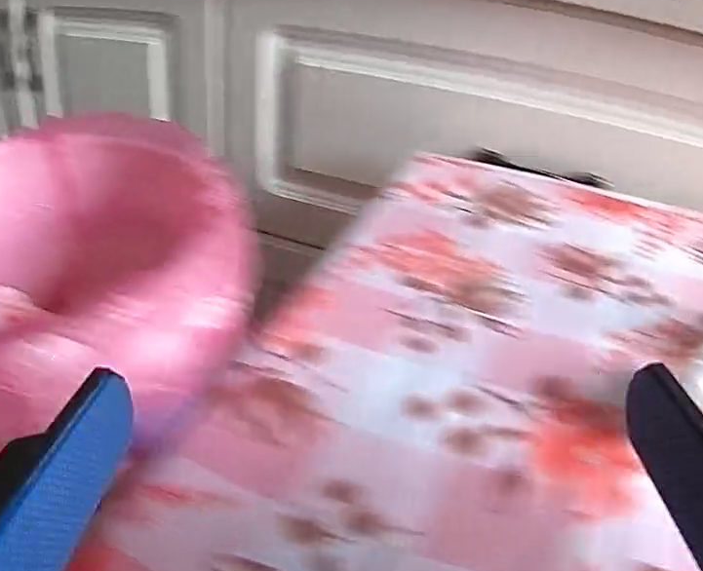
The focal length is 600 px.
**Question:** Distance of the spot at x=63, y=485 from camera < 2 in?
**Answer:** nope

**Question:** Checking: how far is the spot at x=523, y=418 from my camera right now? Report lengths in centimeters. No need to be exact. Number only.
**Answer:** 29

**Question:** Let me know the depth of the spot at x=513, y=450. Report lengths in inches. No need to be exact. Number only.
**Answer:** 11

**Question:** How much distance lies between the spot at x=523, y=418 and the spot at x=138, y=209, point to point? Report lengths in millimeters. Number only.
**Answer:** 279

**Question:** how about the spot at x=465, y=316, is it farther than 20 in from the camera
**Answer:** nope

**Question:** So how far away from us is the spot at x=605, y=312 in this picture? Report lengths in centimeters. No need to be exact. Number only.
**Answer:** 37

